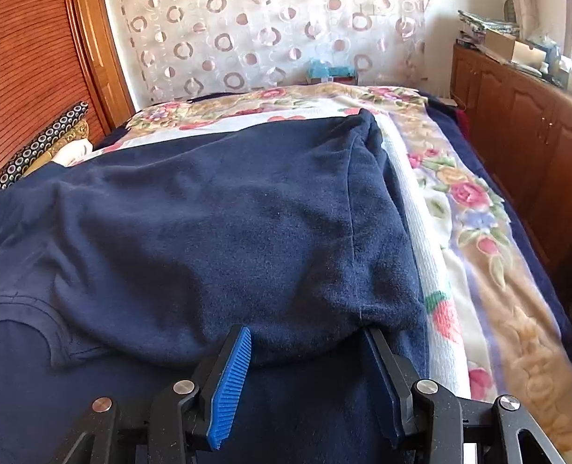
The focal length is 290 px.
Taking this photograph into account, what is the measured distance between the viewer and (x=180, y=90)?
1.977 meters

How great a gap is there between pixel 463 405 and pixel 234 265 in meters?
0.132

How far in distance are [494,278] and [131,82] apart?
260.0 cm

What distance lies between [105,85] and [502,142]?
8.417 ft

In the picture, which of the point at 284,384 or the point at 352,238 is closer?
the point at 284,384

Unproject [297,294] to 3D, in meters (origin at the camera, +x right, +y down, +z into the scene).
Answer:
(0.006, 0.031, 0.145)

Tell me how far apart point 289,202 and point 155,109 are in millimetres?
1517

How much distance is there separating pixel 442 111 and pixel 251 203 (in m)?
1.192

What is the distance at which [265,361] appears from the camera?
5.19 inches

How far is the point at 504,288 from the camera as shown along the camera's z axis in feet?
1.455

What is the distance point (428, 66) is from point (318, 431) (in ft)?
7.143

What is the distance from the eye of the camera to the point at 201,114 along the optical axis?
125.4cm

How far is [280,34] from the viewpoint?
1.639 metres

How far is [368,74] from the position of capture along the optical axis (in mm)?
1742

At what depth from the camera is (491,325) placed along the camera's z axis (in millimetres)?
401

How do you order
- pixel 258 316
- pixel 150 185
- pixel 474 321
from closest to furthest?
pixel 258 316
pixel 150 185
pixel 474 321

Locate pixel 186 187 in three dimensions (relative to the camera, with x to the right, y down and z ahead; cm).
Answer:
(-7.9, -3.7, 22.5)

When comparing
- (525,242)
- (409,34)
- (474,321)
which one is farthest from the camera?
(409,34)

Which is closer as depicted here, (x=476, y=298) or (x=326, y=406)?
(x=326, y=406)

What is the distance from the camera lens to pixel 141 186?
0.792 ft

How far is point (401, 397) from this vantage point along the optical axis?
67 millimetres

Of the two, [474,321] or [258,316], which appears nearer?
[258,316]

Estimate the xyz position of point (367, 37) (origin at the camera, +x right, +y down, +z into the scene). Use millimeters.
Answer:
(498, -1303, 1565)
